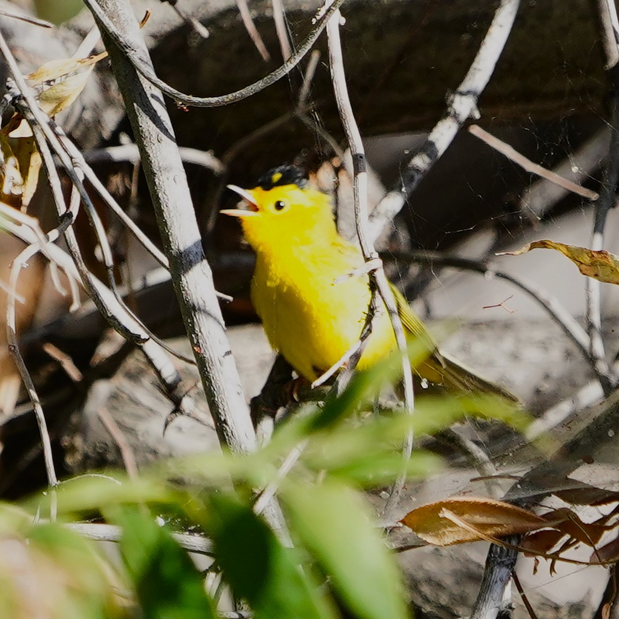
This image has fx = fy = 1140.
object width the yellow warbler bird:
3.9 cm
length (the yellow warbler bird):
11.0 cm
the yellow warbler bird depth from viewpoint:
34.9 cm
